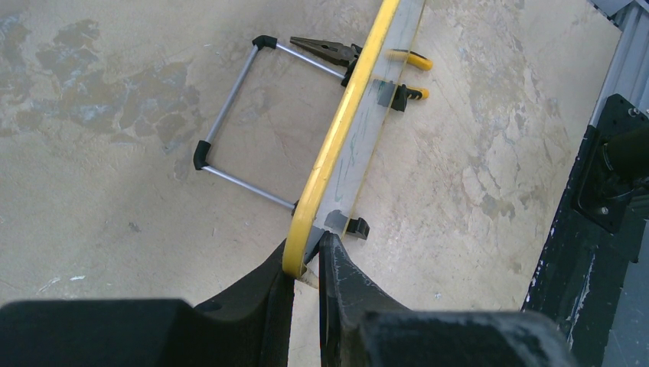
From the camera's viewpoint, the farther of the spot at (414, 344) and the spot at (383, 189) is the spot at (383, 189).
The nearer to the camera, of the spot at (40, 197) and the spot at (566, 129), is the spot at (40, 197).
The photo places the spot at (604, 195) at a depth of 41.3 centimeters.
The photo places the spot at (567, 202) at a depth of 40.5 centimeters.
The camera sees the spot at (211, 279) at a depth of 27.8 centimeters.
The distance of the spot at (414, 344) from the spot at (211, 279) is about 27.7 centimeters.
The estimated distance from the spot at (567, 202) to the spot at (604, 195) is 5.4 centimeters.
